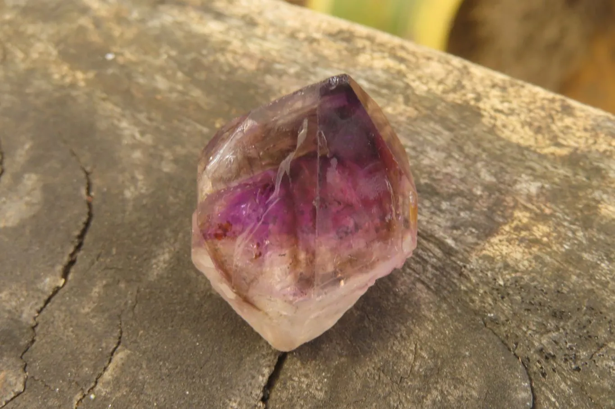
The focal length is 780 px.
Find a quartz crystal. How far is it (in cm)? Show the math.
Position in the image: (302, 209)
Opposite edges: (256, 329), (352, 80)
Size in pixels = sqrt((352 - 256)^2 + (329 - 80)^2) = 267 px
Actual size ≈ 3.2 cm
Depth = focal length * actual size / size in pixels = 780 * 3.2 / 267 = 9.3 cm
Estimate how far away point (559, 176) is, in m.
0.12
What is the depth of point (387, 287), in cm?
10.8
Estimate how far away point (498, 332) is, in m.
0.10
